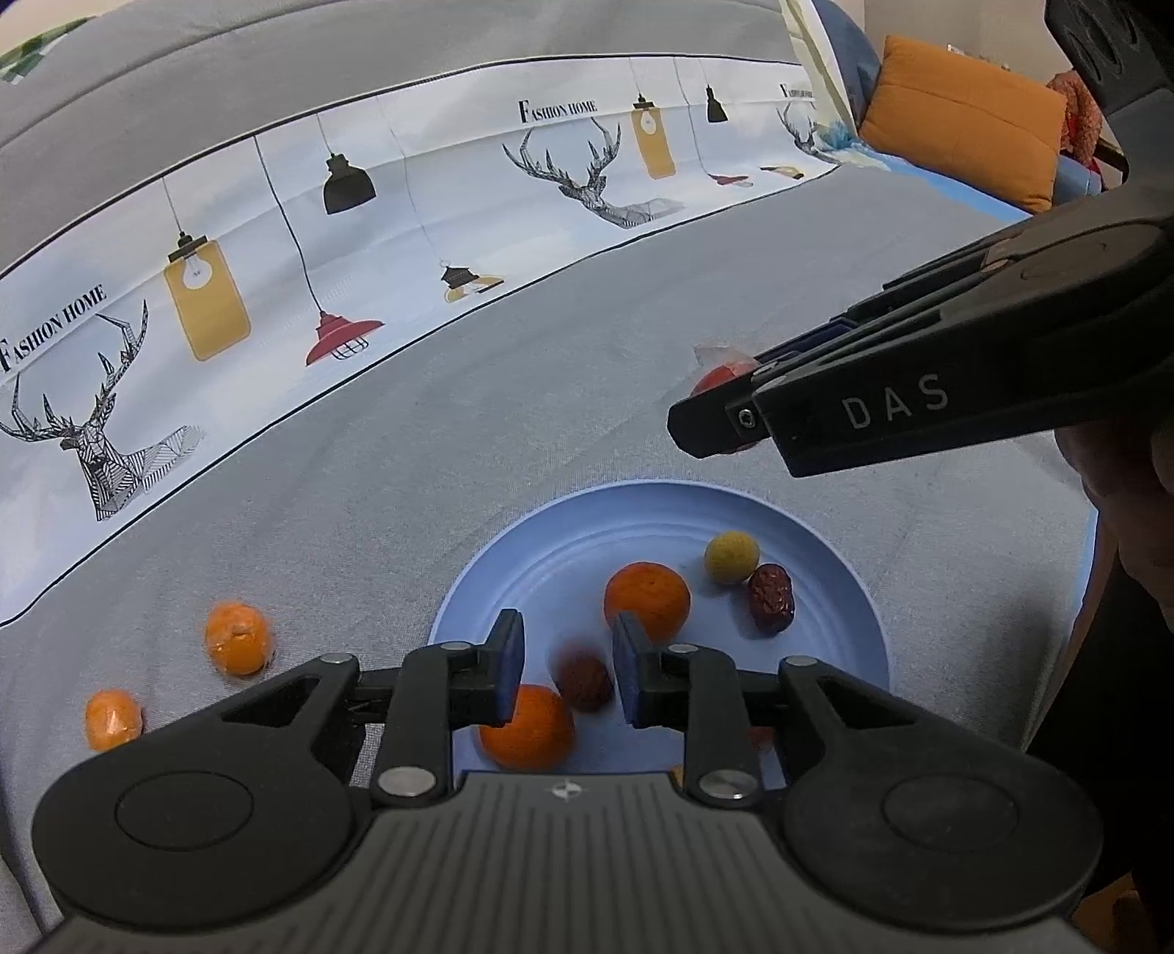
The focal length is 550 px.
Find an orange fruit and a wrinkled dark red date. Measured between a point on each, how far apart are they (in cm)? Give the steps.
Orange fruit: pixel (650, 591), depth: about 22.8 cm
Wrinkled dark red date: pixel (772, 597), depth: about 23.1 cm
Offset across the image: about 5.7 cm
Depth offset = 23.1 - 22.8 = 0.3 cm
Distance = sqrt(offset across the image^2 + depth offset^2) = sqrt(5.7^2 + 0.3^2) = 5.7 cm
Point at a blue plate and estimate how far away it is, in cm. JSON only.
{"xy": [548, 568], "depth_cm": 26.7}
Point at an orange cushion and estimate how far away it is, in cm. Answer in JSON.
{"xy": [927, 120], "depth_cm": 85.8}
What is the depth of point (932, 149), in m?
0.876
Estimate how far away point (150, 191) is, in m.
0.327
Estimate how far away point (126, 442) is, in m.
0.359
